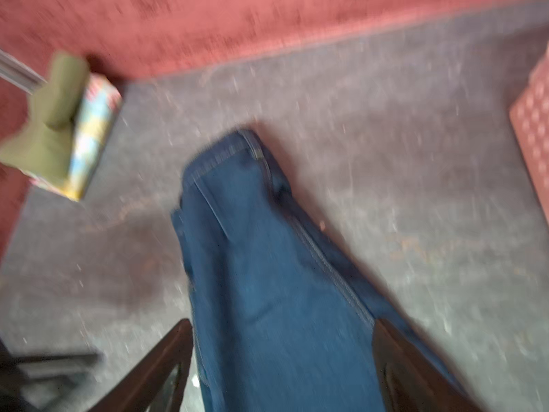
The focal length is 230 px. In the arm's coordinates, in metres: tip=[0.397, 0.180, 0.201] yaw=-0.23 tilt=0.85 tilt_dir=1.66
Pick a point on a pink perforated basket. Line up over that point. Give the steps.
Pink perforated basket: at (545, 115)
Where the gripper would land: (332, 306)
Error right in the image ≈ 0.203 m
Error up in the image ≈ 0.158 m
Image right, in the arm's axes = (cos(yaw), sin(yaw)) = (cos(-0.23), sin(-0.23)) = (0.974, -0.228)
Image up, in the arm's axes = (-sin(yaw), cos(yaw)) = (0.228, 0.974)
Move = error right · image right + error up · image up = 0.203 · (0.974, -0.228) + 0.158 · (0.228, 0.974) = (0.234, 0.108) m
New position = tip + move = (0.397, 0.180) + (0.234, 0.108) = (0.631, 0.288) m
Distance to move = √(0.234² + 0.108²) = 0.258 m
Already lined up (within 0.02 m)? 0.258 ≥ 0.02, so no
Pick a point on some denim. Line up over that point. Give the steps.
Denim: at (286, 306)
Where the gripper would land: (332, 306)
Error right in the image ≈ -0.050 m
Error up in the image ≈ -0.001 m
Image right, in the arm's axes = (cos(yaw), sin(yaw)) = (cos(-0.23), sin(-0.23)) = (0.974, -0.228)
Image up, in the arm's axes = (-sin(yaw), cos(yaw)) = (0.228, 0.974)
Move = error right · image right + error up · image up = -0.050 · (0.974, -0.228) + (-0.001) · (0.228, 0.974) = (-0.049, 0.010) m
New position = tip + move = (0.397, 0.180) + (-0.049, 0.010) = (0.348, 0.190) m
Distance to move = √((-0.049)² + 0.010²) = 0.050 m
Already lined up (within 0.02 m)? 0.050 ≥ 0.02, so no
